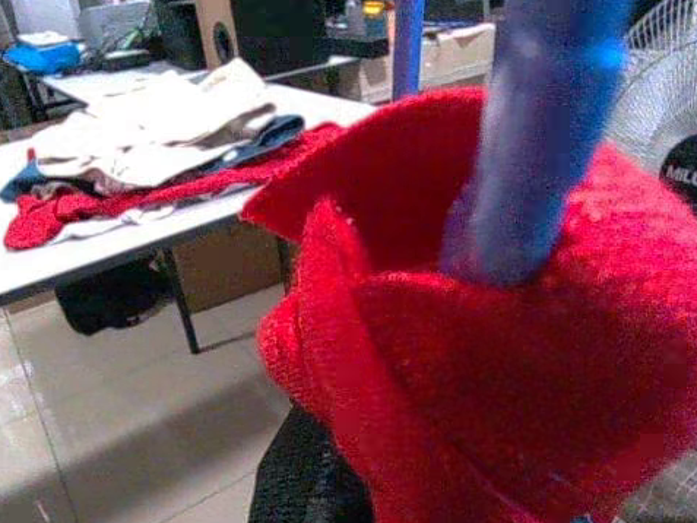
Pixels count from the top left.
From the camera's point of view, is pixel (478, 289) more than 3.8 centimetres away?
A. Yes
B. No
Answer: A
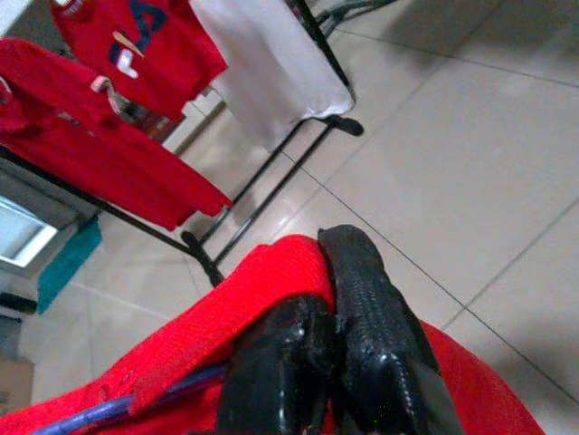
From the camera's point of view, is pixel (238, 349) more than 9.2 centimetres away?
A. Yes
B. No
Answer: B
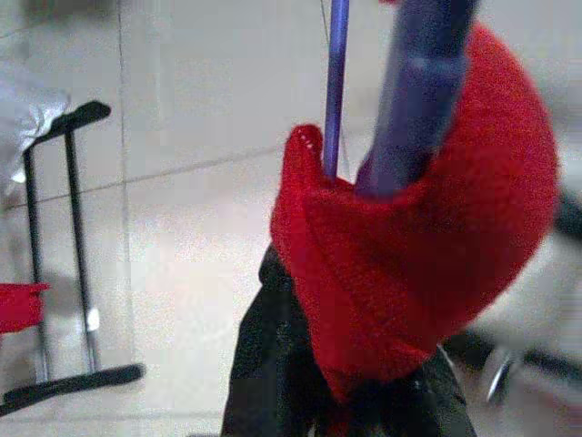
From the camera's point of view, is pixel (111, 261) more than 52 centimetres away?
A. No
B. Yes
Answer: B
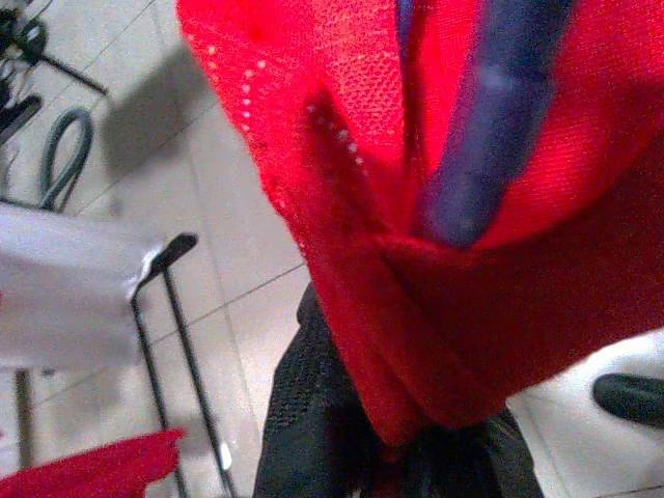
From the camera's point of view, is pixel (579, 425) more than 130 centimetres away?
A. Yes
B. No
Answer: B
